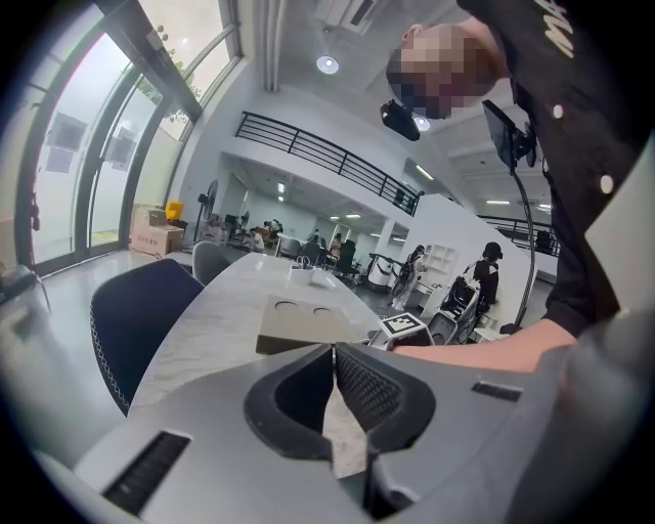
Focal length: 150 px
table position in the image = column 206, row 339
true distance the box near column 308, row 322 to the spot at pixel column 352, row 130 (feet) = 18
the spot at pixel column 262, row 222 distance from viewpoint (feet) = 21
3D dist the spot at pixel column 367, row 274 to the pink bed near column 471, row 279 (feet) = Not in frame
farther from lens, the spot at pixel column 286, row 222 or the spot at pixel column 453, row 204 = spot at pixel column 286, row 222
